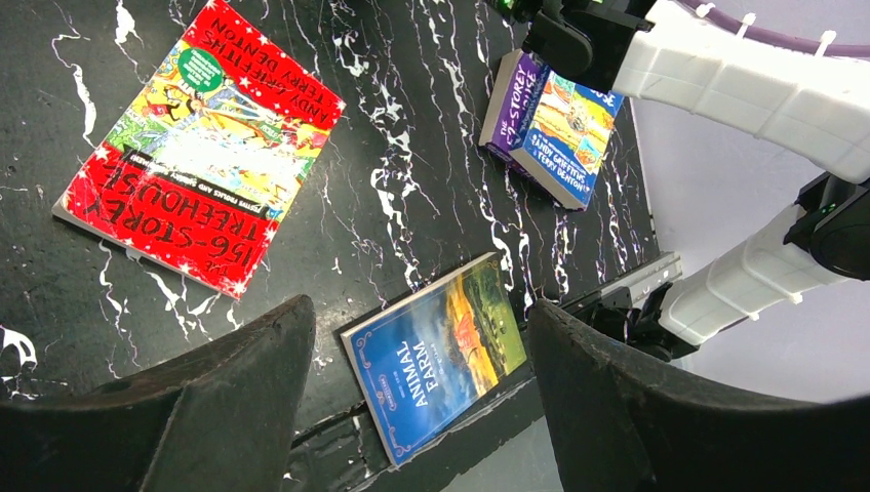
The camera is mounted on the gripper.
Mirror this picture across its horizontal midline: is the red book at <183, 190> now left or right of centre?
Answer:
Left.
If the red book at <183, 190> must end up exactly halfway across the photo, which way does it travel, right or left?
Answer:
Right.
